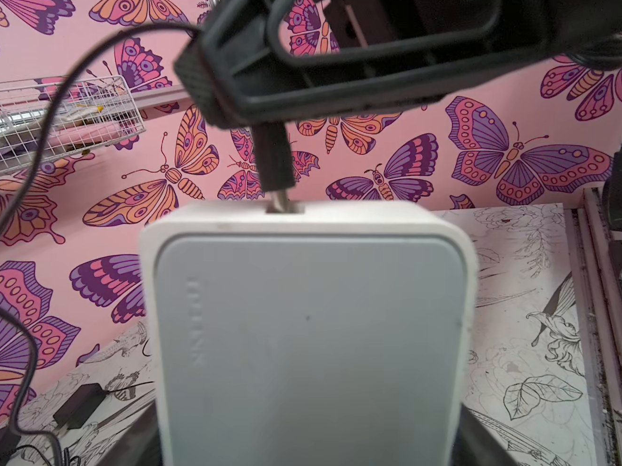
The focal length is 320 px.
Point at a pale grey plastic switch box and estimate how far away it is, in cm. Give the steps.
Position in the image: (307, 346)
Edges: (153, 356), (467, 356)
Apparent size = 467 - 153 = 314 px
Physical size ≈ 6.9 cm
Distance = focal length · physical size / apparent size = 320 · 6.9 / 314 = 7.0 cm
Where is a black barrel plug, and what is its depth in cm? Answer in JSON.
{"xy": [276, 161], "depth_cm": 6.9}
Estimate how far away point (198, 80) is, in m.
0.063
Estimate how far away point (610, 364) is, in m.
0.296
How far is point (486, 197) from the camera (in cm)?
68.4
